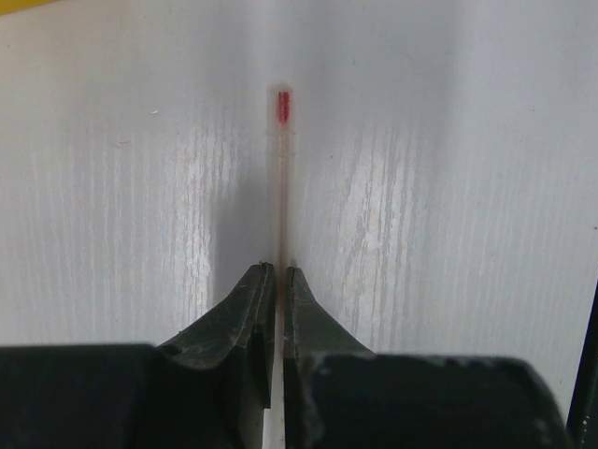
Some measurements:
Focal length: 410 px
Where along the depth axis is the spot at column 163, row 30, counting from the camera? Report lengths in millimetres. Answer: 131
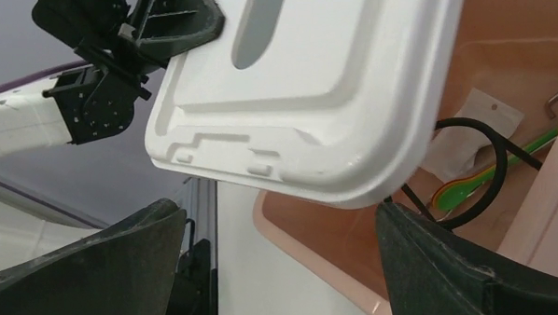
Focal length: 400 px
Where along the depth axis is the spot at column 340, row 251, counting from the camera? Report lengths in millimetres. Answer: 370
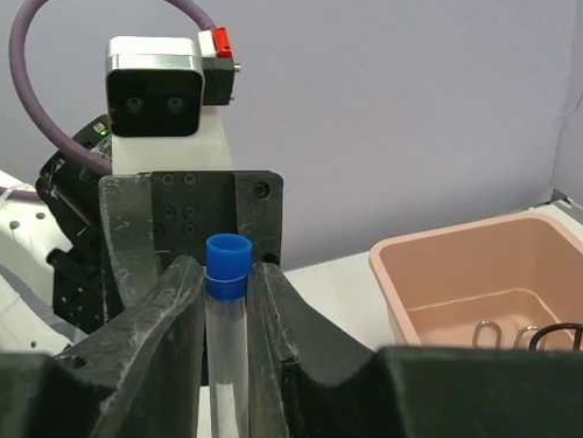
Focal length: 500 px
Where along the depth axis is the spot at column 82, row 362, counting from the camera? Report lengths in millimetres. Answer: 71
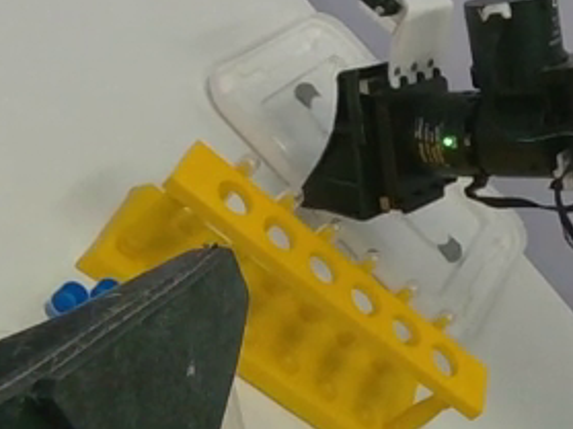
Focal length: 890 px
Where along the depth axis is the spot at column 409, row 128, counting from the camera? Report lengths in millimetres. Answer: 570
